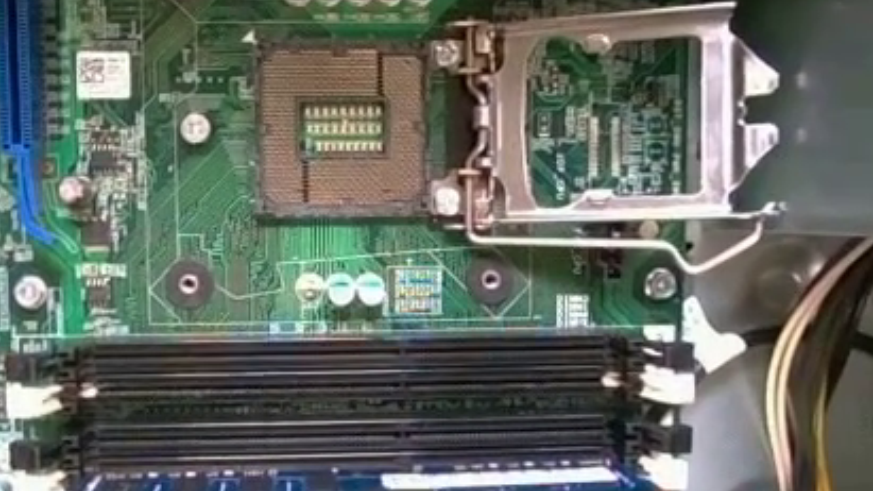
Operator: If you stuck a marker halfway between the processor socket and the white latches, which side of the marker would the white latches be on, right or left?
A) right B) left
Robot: A)
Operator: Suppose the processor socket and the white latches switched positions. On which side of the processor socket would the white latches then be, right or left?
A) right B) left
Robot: B)
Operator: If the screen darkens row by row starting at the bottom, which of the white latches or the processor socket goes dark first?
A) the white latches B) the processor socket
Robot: A)
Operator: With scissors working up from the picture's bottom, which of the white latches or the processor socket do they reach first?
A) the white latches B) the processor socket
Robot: A)
